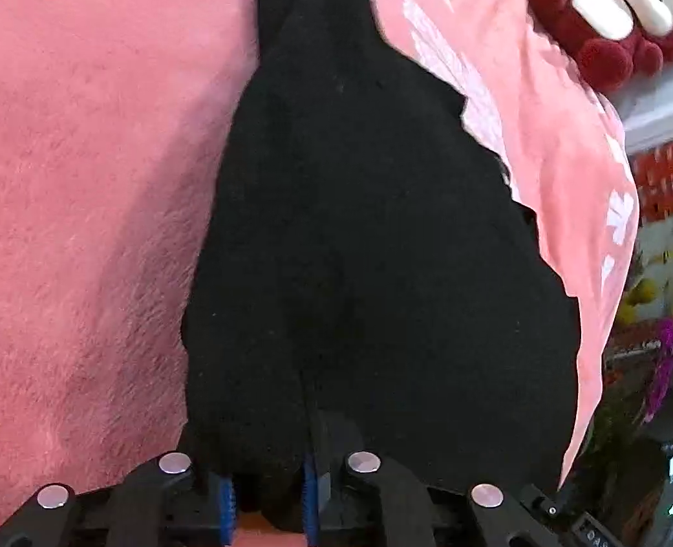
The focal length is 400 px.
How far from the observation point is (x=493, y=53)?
0.68 m

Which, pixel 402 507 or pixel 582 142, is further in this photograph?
pixel 582 142

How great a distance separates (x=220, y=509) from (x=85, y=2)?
0.548 feet

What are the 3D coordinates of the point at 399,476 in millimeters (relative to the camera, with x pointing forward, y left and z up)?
(72, -14, -40)

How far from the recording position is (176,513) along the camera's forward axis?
6.2 cm

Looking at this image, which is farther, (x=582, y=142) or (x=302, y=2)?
(x=582, y=142)

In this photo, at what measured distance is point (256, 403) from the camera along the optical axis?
3.41 inches

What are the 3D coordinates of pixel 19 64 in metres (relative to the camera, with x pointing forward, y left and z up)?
(0.081, 0.095, 0.068)

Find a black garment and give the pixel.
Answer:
[375, 253]

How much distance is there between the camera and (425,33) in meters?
0.30

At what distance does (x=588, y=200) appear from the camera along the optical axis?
2.096 ft

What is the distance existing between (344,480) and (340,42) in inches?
7.58

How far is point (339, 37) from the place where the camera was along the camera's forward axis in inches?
7.11

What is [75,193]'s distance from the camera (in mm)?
90

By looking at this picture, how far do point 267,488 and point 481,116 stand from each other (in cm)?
35.6

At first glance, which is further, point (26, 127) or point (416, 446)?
point (416, 446)

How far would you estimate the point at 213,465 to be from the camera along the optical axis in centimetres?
7.6

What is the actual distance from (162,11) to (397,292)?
15.0 cm
